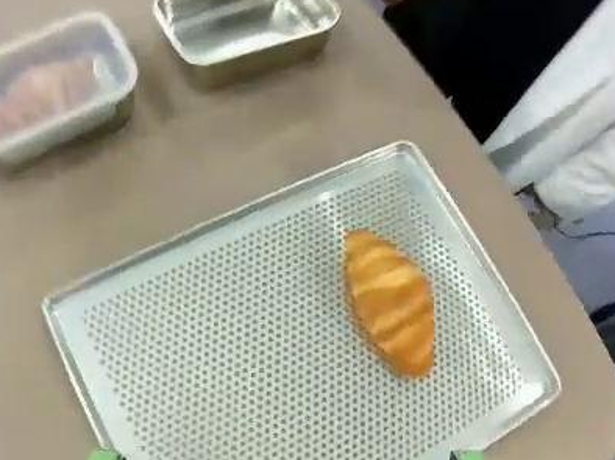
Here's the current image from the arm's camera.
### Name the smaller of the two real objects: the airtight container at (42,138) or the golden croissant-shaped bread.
the golden croissant-shaped bread

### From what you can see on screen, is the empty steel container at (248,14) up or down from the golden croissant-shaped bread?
up

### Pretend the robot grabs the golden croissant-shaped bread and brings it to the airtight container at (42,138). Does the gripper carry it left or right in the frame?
left

